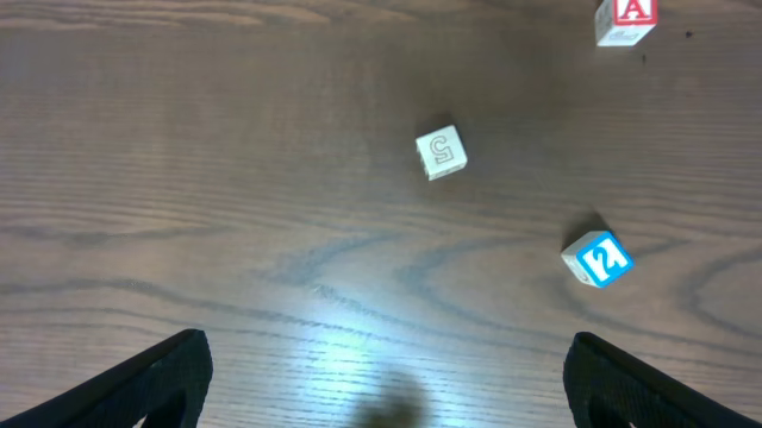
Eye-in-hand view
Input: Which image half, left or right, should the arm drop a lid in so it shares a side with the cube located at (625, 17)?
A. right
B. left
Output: A.
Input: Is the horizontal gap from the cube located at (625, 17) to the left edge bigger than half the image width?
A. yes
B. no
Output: A.
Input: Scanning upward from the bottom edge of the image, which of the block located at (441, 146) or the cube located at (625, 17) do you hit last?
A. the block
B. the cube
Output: B.
